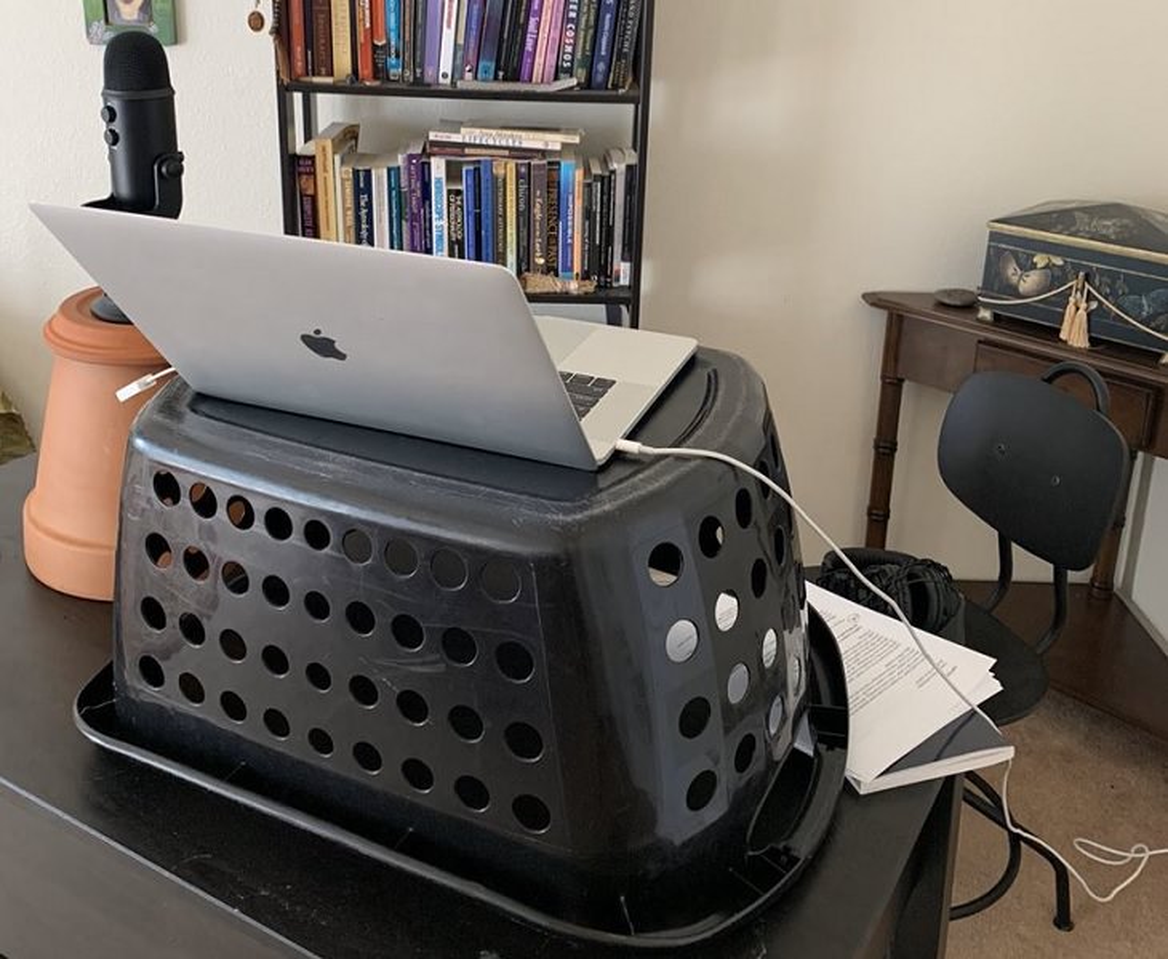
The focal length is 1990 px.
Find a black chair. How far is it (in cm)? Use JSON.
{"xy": [1044, 516], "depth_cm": 253.5}
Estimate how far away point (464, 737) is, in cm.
139.0
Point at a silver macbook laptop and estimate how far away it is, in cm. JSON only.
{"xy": [373, 338], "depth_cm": 138.8}
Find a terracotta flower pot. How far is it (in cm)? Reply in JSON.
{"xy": [82, 449], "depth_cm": 173.6}
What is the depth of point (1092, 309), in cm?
301.7
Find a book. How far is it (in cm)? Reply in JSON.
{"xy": [908, 700], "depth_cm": 162.9}
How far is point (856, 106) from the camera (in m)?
3.303
